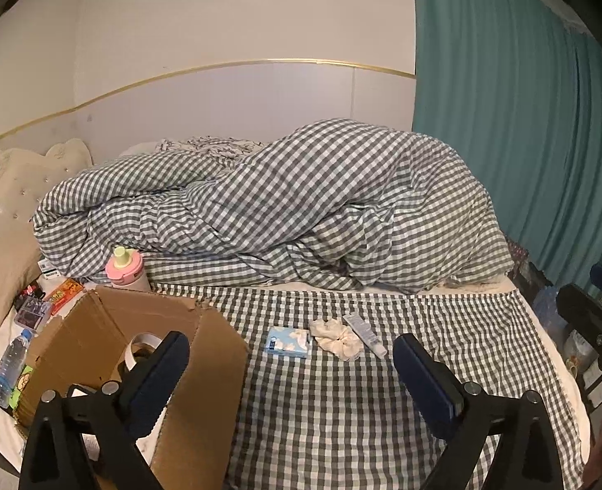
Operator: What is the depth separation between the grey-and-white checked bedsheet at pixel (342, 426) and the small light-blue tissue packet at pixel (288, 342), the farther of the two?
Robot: roughly 0.112 m
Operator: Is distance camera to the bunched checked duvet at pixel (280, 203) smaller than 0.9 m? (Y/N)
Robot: Y
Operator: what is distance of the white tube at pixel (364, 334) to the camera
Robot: roughly 0.440 m
